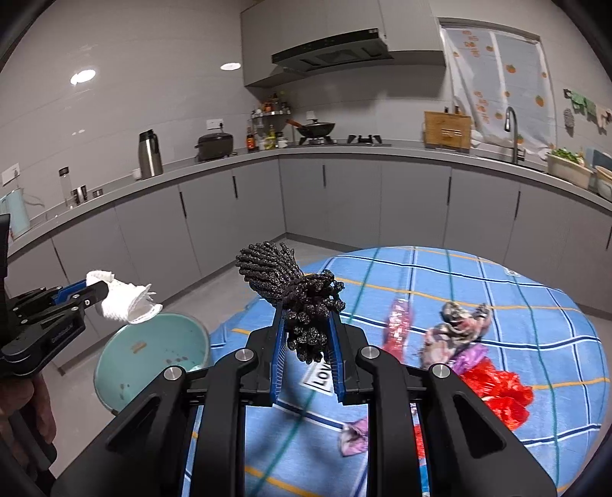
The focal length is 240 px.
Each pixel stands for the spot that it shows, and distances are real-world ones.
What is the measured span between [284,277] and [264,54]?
2.309m

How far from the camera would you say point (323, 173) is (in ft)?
5.148

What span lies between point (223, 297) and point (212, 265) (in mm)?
244

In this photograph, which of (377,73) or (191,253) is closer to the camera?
(191,253)

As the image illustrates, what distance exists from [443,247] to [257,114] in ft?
6.445

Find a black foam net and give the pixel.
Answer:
(290, 283)

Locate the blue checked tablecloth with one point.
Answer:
(516,306)

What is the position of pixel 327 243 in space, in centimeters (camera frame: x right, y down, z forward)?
(19.2, -5.8, 181.3)

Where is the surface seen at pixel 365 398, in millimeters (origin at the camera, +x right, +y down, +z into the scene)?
(20, 48, 64)

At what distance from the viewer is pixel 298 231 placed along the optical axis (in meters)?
1.940

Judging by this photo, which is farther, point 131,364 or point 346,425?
point 131,364

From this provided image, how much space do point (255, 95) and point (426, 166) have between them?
6.031 feet

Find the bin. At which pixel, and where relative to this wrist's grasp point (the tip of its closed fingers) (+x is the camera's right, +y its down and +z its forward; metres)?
[153, 351], offset (-0.301, 0.165, 0.244)

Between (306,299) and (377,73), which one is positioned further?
(377,73)

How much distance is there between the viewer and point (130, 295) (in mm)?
171

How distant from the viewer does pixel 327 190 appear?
1616 mm

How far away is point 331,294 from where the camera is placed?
12.8cm

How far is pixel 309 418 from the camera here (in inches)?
7.48

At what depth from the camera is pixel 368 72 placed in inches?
59.20

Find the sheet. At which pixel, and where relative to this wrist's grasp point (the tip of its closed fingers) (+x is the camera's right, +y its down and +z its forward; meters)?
[128, 299], offset (-0.157, 0.007, 0.037)

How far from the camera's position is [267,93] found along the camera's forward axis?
2.105m
